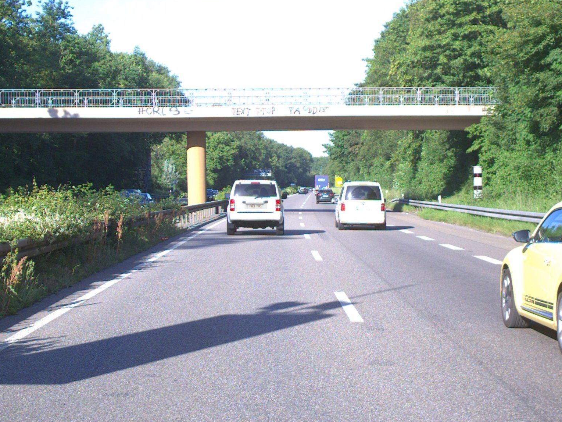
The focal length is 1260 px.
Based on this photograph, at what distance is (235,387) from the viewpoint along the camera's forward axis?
9511 mm

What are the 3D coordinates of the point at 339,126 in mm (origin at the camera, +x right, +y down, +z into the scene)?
(3348, -4806, 71850)

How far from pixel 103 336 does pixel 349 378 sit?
3.52m

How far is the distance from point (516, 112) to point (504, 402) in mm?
52368

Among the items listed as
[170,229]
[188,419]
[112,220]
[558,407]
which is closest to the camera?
[188,419]

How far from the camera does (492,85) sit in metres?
69.8

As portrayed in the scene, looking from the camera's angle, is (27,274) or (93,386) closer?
(93,386)

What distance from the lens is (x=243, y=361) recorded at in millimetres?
10931

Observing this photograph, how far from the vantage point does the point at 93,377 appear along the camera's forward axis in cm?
996

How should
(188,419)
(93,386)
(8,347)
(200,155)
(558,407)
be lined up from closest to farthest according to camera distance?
1. (188,419)
2. (558,407)
3. (93,386)
4. (8,347)
5. (200,155)

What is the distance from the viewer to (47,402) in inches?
348

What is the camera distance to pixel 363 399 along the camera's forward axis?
9129 millimetres

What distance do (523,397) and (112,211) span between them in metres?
18.7

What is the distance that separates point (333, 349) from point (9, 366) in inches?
119

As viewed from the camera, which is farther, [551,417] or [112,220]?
[112,220]

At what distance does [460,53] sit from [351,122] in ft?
33.3

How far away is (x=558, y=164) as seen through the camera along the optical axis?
50.7 m

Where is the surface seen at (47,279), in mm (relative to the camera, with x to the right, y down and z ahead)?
(-3298, 957, 17780)

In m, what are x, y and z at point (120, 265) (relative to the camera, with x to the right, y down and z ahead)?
(-2.98, 1.01, 23.36)

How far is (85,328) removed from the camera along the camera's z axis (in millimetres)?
13362

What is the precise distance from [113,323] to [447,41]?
6726 centimetres

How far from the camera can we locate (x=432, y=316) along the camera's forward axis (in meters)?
14.8

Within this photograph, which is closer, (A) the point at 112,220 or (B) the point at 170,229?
(A) the point at 112,220
